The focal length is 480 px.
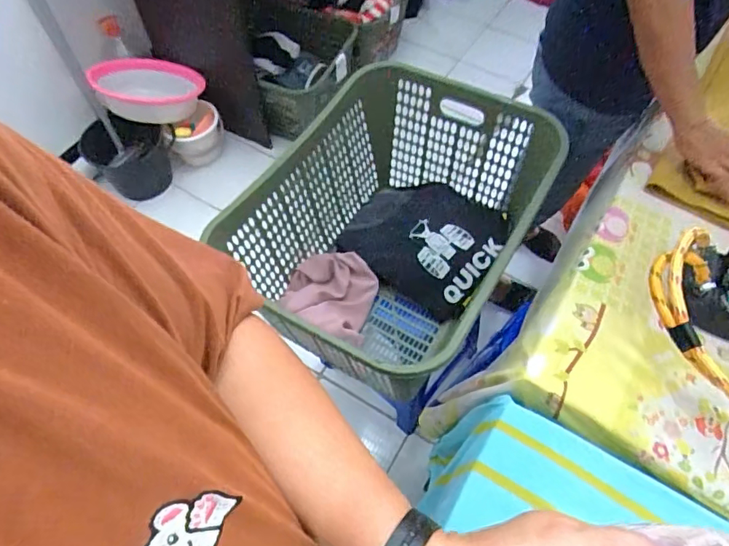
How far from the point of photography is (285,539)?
0.234 m

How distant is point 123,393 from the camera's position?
0.594 feet

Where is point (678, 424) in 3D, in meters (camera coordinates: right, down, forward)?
(0.367, 0.177, 0.566)

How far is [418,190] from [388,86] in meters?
0.236

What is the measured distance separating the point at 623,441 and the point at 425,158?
0.692 metres

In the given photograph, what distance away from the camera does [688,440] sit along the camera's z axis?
21.96 inches

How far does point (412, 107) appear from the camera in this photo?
1.003 metres

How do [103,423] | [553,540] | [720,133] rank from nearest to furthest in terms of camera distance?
[103,423] < [553,540] < [720,133]

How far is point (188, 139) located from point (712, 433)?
1684mm

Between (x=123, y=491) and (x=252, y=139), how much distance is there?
1.996m

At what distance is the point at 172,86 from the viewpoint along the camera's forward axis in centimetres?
165.6

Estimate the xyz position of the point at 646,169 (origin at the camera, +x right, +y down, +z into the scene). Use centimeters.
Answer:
(45.7, -16.8, 78.4)

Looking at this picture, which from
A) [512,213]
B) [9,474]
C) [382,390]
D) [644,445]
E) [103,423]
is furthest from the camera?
[512,213]

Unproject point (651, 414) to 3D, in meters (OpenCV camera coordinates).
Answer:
(0.341, 0.168, 0.574)

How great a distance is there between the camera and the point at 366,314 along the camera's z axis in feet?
3.213

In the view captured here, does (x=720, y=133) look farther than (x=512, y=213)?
No

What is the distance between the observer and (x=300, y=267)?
3.310ft

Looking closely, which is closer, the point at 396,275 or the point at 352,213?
the point at 396,275

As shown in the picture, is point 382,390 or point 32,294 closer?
point 32,294

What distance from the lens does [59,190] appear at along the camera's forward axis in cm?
19.1

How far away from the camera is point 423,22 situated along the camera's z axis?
2.267 m

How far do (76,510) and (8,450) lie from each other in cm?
3.1

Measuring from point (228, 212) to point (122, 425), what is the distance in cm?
62.9
